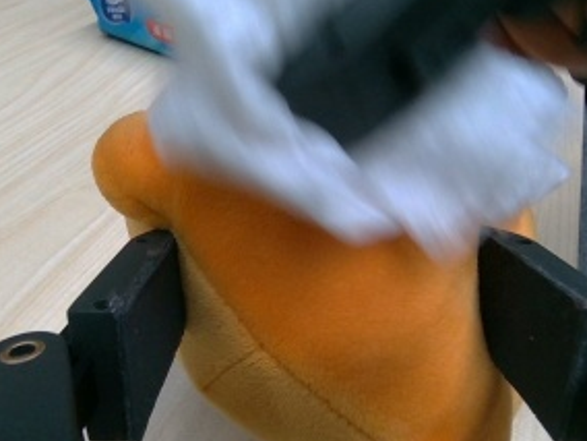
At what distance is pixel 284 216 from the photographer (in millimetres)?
79

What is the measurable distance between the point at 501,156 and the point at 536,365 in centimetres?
3.7

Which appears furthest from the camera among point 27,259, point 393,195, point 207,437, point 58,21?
point 58,21

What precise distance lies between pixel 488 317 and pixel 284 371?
0.143ft

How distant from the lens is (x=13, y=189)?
9.32 inches

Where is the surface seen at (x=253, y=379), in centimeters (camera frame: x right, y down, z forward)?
(-0.9, 3.6, 9.9)

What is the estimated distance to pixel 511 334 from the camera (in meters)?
0.084

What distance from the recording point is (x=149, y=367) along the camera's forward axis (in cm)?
7.5

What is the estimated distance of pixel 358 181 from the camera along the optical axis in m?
0.071

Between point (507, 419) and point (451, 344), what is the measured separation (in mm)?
25

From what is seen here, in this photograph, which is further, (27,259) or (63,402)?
(27,259)

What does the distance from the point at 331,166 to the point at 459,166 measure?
0.91 inches

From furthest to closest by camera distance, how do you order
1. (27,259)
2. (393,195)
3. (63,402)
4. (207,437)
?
(27,259) > (207,437) > (393,195) > (63,402)

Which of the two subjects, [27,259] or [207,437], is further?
[27,259]

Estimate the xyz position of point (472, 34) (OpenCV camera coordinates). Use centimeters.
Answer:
(2.8, -2.9, 7.0)

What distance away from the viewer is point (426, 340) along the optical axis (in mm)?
81

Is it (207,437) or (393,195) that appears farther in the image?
(207,437)

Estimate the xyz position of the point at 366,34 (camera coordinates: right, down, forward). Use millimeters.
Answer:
(10, -25, 61)

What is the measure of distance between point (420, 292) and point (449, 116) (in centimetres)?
3.1

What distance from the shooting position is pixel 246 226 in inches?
3.17

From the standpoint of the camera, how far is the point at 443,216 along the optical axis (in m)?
0.076

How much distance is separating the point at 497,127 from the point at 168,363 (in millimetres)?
71

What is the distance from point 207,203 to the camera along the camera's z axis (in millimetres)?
82
